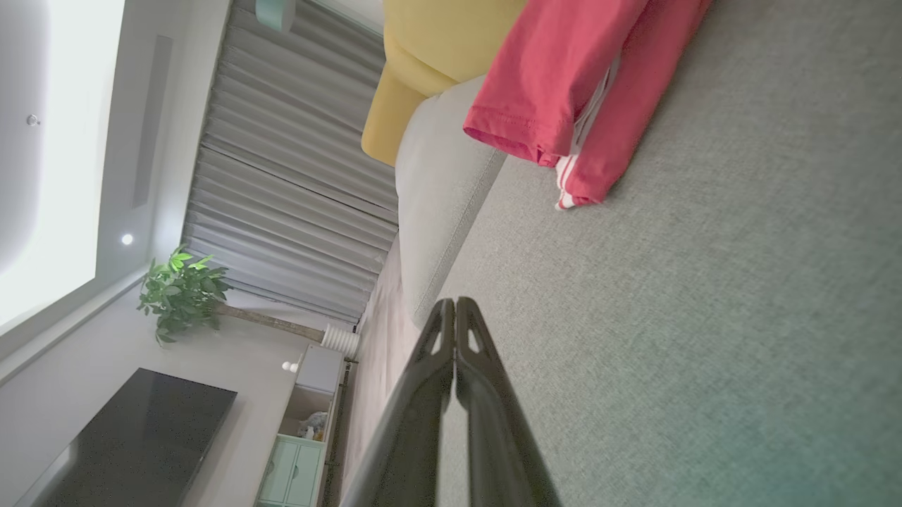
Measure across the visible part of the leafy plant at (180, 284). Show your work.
True span ≈ 64.9 cm
Endpoints: (171, 255), (193, 325)
Span in pixels = √((193 − 171)² + (325 − 255)²) = 73 px
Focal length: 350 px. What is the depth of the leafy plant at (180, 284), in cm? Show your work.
Depth = focal length × true span / span in pixels = 350 × 64.9 / 73 = 311.2 cm
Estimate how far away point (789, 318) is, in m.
0.105
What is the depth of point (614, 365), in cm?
15.5
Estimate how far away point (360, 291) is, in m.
4.066
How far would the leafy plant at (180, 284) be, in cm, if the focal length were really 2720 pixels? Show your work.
Depth = focal length × true span / span in pixels = 2720 × 64.9 / 73 = 2418.2 cm
